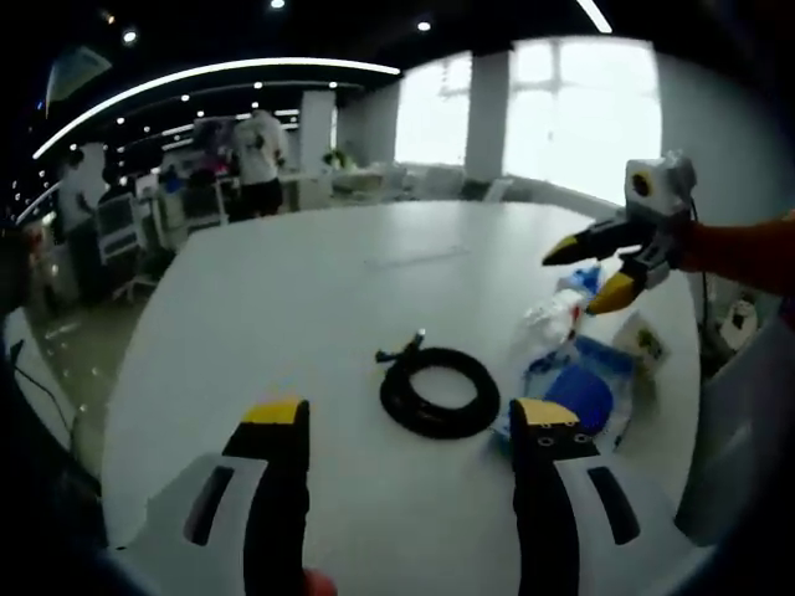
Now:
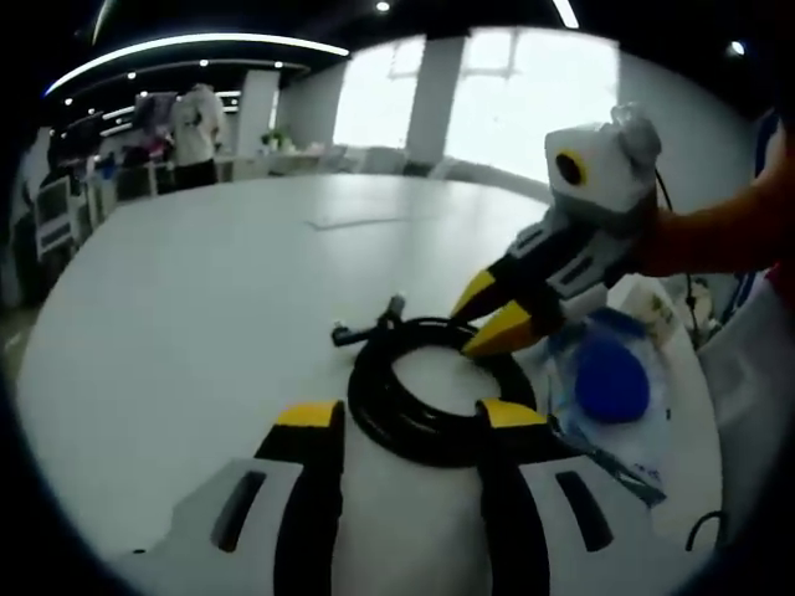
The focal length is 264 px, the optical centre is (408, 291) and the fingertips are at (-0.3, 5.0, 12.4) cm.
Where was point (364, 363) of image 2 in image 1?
[390, 375]
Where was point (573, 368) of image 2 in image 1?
[553, 389]
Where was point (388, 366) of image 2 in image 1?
[407, 379]
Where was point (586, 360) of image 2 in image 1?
[566, 385]
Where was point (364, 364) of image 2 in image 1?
[390, 376]
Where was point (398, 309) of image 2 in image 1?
[417, 341]
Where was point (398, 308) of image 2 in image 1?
[418, 340]
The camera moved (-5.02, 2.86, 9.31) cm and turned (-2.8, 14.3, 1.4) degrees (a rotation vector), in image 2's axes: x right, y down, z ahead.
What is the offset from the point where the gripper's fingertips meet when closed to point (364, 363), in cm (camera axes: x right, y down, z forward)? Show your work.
Match in image 1: (390, 375)
Lens distortion: small
Corrected for the turn = (390, 375) rotated by (2.8, -14.3, -1.4) degrees = (324, 366)
Disparity in x = 324 - 364 = -40 px
Pixels from centre = 324 - 408 = -84 px
Depth = (focal length * move right - pixels from centre * move ahead) / disparity = (264 * (-5.02) - (-84) * 9.31) / (-40) = (-1325.28 - (-782.04)) / (-40) = -543.24 / (-40) = 13.6 cm
Right of the camera = (x - centre x) * depth / focal length = (364 - 408) * 13.6 / 264 = -2.3 cm
Down from the camera = (y - centre y) * depth / focal length = (363 - 291) * 13.6 / 264 = 3.7 cm
From the fingertips = (right, down, depth) - fingertips = (-2.3, 3.7, 13.6) - (-0.3, 5.0, 12.4) = (-2.0, -1.3, 1.2) cm
Between the fingers? maybe
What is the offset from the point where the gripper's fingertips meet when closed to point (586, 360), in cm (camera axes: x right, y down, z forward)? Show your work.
Match in image 1: (566, 385)
Lens distortion: too large to triangulate
Estimated depth ≈ 17.2 cm
Right of the camera ≈ 14.4 cm
Down from the camera ≈ 5.6 cm
From the fingertips = (right, down, depth) - fingertips = (14.4, 5.6, 17.2) - (-0.3, 5.0, 12.4) = (14.7, 0.6, 4.8) cm
Between the fingers? no
